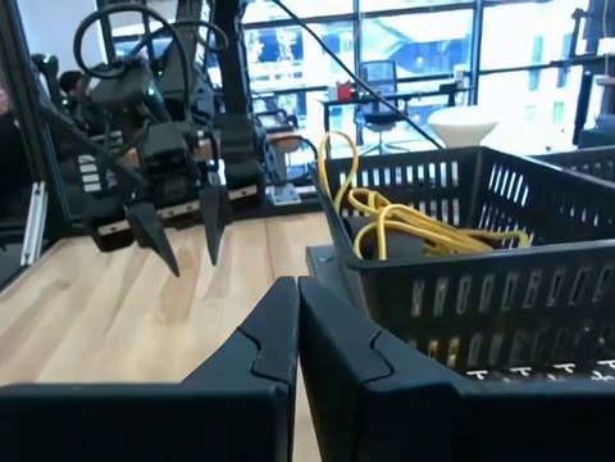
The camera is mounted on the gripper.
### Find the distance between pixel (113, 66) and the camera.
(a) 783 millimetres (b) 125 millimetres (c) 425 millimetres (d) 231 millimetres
(c) 425 millimetres

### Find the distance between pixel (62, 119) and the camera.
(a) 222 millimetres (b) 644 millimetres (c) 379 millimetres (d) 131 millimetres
(b) 644 millimetres

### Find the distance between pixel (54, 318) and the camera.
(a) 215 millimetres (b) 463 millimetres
(b) 463 millimetres

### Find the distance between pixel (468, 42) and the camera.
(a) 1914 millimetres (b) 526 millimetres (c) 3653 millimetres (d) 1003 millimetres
(c) 3653 millimetres

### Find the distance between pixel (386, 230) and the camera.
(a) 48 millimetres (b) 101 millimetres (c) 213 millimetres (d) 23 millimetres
(c) 213 millimetres

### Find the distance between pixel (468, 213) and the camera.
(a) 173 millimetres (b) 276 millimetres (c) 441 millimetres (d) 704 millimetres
(b) 276 millimetres

